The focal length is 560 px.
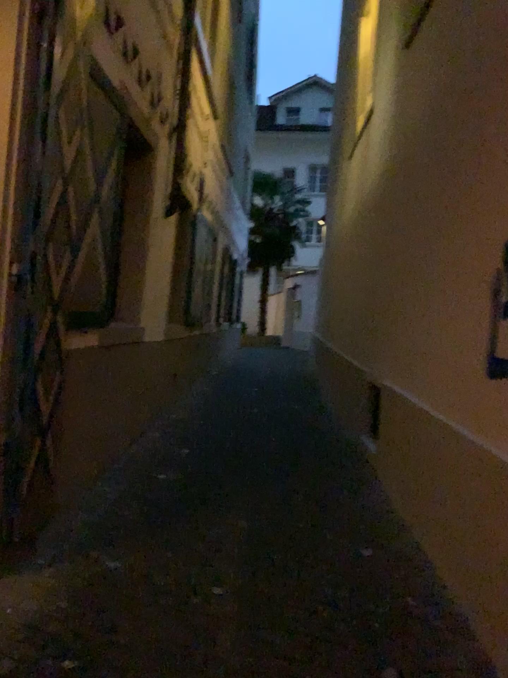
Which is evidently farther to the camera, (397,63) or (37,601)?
(397,63)

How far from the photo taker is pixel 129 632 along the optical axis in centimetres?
226

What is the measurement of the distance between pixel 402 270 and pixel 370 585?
7.70ft

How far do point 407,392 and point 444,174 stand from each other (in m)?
1.42

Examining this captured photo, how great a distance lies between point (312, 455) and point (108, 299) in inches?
89.8

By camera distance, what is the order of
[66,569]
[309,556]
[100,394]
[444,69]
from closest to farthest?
[66,569]
[309,556]
[444,69]
[100,394]

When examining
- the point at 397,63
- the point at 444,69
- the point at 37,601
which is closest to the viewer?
the point at 37,601

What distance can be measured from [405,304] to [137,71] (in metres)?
2.57

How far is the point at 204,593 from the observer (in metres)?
2.59

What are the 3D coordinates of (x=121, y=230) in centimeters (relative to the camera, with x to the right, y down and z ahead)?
(-106, -81, 451)

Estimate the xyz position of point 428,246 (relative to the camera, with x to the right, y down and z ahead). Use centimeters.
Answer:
(112, -54, 356)

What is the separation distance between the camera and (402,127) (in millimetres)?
4562

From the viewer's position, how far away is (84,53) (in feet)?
8.93

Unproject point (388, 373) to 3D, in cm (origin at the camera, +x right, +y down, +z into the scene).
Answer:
(107, 33, 441)

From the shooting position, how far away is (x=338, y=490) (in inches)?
160

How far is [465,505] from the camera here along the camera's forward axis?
2.52 m

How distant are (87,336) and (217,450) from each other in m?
1.95

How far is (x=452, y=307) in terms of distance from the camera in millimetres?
3039

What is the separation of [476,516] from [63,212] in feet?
7.50

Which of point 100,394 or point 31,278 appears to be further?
point 100,394

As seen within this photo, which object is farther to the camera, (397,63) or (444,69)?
(397,63)

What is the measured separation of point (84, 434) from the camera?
3.56 meters

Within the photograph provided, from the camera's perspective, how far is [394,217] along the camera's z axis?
462 cm
